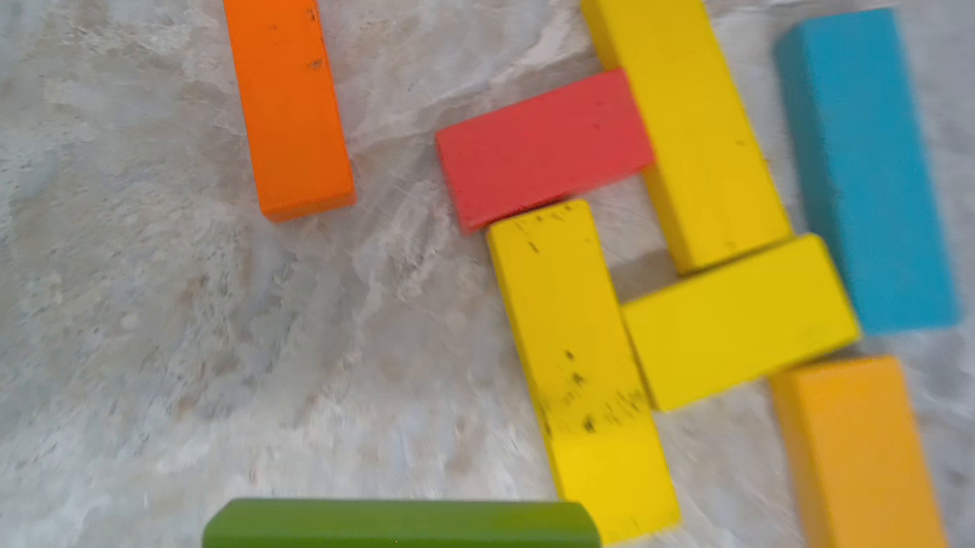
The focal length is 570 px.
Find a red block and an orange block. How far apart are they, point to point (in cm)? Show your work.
Red block: pixel (542, 147), depth: about 16.4 cm
Orange block: pixel (286, 66), depth: about 17.3 cm
Offset across the image: about 7.9 cm
Depth offset = 17.3 - 16.4 = 0.9 cm
Total distance = sqrt(offset across the image^2 + depth offset^2) = sqrt(7.9^2 + 0.9^2) = 8.0 cm
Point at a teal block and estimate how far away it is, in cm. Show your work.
Position in the image: (867, 173)
Edge pixels: (830, 15), (898, 333)
Size in pixels = sqrt((898 - 830)^2 + (333 - 15)^2) = 325 px
True size: about 8.7 cm
Distance from the camera = focal length * true size / size in pixels = 570 * 8.7 / 325 = 15.3 cm
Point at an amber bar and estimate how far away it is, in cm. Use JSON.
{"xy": [880, 540], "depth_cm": 15.0}
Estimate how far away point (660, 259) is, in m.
0.17
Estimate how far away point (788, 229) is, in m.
0.16
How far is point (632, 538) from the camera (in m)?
0.16
